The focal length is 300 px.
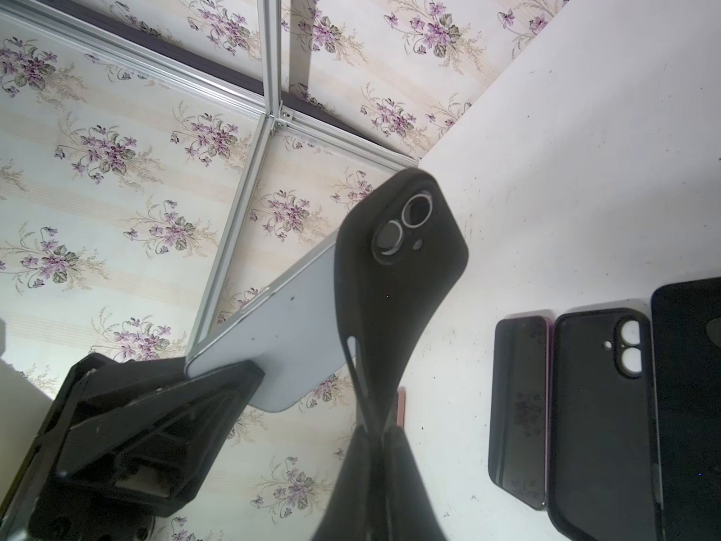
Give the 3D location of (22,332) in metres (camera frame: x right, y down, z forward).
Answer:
(-0.631, 0.108, 0.604)

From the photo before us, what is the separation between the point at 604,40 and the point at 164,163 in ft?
2.599

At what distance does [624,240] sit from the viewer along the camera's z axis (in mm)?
224

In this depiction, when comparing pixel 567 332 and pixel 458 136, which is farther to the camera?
pixel 458 136

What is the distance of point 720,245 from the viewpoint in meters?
0.169

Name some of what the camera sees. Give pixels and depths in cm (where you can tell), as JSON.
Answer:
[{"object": "phone", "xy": [274, 337], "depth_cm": 15.6}, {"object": "case", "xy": [400, 281]}]

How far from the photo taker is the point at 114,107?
0.684 m

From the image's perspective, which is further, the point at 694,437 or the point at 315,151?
the point at 315,151

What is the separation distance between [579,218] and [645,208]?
5.4cm

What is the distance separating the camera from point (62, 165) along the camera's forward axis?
651mm

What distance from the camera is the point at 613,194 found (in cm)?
24.2

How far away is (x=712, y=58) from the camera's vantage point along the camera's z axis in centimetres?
19.6

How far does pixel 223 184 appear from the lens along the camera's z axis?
2.368ft

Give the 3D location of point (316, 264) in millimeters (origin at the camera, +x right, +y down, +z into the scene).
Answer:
(-20, -3, 140)

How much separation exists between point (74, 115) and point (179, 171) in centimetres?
21.6

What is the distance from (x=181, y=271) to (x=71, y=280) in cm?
19.0

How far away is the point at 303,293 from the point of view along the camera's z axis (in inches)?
5.77

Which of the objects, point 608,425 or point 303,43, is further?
point 303,43
